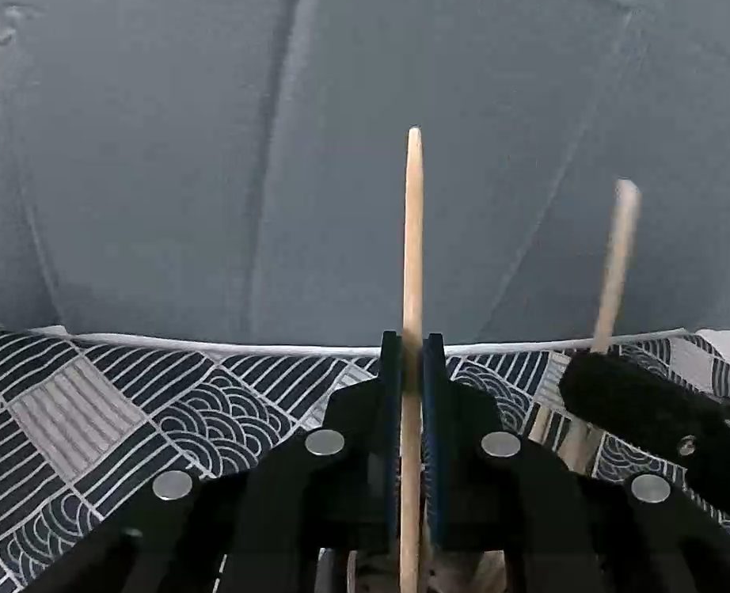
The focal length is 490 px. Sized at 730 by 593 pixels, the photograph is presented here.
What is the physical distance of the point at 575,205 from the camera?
0.341 metres

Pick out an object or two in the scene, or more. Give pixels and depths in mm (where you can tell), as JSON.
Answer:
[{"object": "wooden chopstick", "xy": [411, 248]}, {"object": "grey padded headboard", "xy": [332, 30], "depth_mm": 222}]

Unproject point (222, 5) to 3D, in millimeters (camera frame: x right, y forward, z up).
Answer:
(-73, 201, 139)

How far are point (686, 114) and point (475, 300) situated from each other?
0.757 ft

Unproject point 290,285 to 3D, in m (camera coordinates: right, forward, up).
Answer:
(-0.051, 0.335, 0.007)

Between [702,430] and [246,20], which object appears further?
[246,20]

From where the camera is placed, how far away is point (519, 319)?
1.378 ft

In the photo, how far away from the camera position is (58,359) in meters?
0.305

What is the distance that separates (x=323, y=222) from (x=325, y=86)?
89 mm

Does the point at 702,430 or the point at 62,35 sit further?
the point at 62,35

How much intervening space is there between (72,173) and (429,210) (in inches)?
8.93

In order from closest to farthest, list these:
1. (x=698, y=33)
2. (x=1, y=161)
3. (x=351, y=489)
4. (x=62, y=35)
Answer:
(x=351, y=489), (x=62, y=35), (x=1, y=161), (x=698, y=33)

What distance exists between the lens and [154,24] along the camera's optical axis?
0.199m

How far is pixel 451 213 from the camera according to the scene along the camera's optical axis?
1.051ft

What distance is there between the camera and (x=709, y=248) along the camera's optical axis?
0.433 metres

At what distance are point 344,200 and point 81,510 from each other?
25.4 cm

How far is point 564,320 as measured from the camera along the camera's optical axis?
0.440 m

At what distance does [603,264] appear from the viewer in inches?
15.66
